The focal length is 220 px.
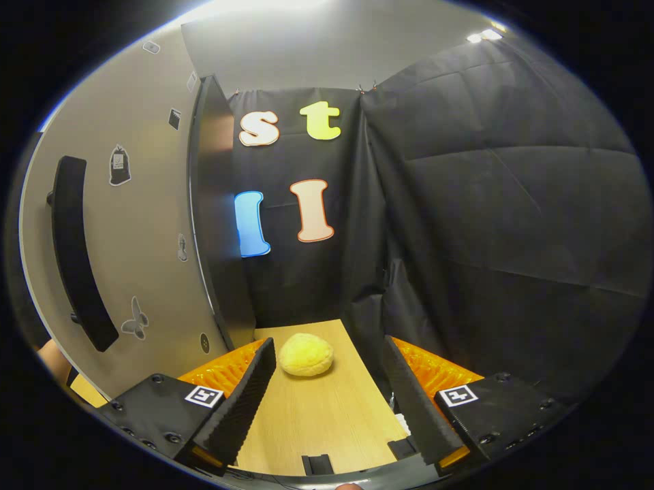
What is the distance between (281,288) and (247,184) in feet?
1.717

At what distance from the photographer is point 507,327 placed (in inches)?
15.27

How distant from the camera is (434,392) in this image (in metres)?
0.068

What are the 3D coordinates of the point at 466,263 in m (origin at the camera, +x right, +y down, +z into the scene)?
(0.393, 0.058, 0.523)

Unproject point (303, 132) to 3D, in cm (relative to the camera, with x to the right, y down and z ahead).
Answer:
(-10.9, -58.7, 87.4)

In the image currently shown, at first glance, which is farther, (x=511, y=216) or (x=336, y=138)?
(x=336, y=138)

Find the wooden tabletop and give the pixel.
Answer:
(321, 422)

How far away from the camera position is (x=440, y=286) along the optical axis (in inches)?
24.43

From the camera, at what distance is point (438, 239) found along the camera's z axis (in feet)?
2.027

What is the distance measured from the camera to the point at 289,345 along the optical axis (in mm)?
555

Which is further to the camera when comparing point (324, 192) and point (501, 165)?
point (324, 192)

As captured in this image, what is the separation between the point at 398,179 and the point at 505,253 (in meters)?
0.494

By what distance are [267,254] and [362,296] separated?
465mm

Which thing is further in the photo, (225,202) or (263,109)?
(263,109)

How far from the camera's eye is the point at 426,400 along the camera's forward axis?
6.2 cm

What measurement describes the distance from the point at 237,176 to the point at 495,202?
3.030 feet

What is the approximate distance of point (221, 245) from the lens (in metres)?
0.470

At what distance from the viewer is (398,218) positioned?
0.795m
